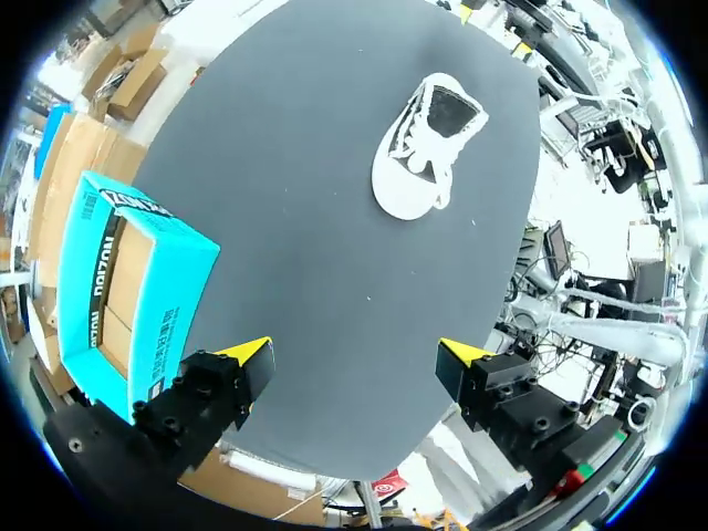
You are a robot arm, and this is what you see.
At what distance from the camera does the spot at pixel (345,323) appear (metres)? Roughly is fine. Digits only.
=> 0.31
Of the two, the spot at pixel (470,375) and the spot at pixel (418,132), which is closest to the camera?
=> spot at pixel (470,375)
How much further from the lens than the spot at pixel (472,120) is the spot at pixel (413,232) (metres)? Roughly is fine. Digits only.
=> 0.10
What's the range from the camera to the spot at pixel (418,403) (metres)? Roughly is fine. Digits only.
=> 0.33
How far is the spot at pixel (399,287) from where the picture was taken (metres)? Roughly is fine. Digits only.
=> 0.32
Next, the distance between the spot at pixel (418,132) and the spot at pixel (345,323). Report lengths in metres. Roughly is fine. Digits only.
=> 0.26
